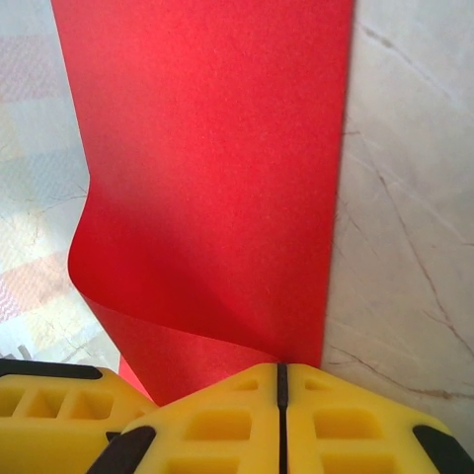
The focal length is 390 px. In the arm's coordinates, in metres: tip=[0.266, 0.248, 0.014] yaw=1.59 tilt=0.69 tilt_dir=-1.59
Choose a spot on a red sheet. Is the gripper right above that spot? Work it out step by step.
Red sheet: at (209, 101)
Spot straight below the gripper: (297, 371)
Offset right in the picture ≈ -0.022 m
Offset up in the picture ≈ 0.063 m
Picture right, in the arm's axes = (cos(yaw), sin(yaw)) = (cos(1.59), sin(1.59)) = (-0.019, 1.000)
Picture up, in the arm's axes = (-sin(yaw), cos(yaw)) = (-1.000, -0.019)
Move = offset right × picture right + offset up × picture up = -0.022 × (-0.019, 1.000) + 0.063 × (-1.000, -0.019) = (-0.063, -0.023) m
New position = tip + move = (0.266, 0.248) + (-0.063, -0.023) = (0.203, 0.225) m
Length of the move = √((-0.063)² + (-0.023)²) = 0.067 m
Lined up (within 0.02 m)? 0.067 ≥ 0.02, so no
